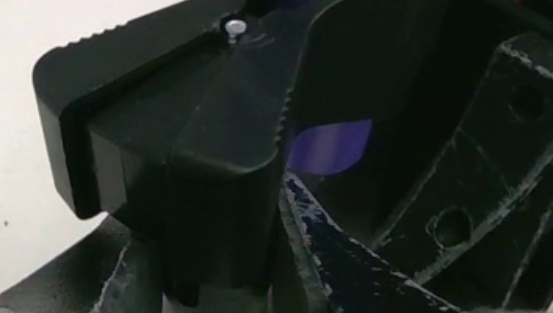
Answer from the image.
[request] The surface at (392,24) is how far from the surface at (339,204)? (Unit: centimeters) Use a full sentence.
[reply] A string stretched from the surface at (339,204) to the surface at (392,24) would measure 6 cm.
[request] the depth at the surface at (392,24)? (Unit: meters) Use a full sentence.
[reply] From where the picture was taken, the surface at (392,24) is about 0.13 m away.
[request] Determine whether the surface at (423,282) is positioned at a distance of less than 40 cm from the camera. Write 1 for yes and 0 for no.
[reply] 1
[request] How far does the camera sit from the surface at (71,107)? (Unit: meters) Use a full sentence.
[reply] Measured from the camera, the surface at (71,107) is 0.10 m away.
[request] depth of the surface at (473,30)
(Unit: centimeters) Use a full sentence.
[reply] The camera sees the surface at (473,30) at a depth of 16 cm.
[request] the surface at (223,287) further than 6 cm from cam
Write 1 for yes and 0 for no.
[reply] 1
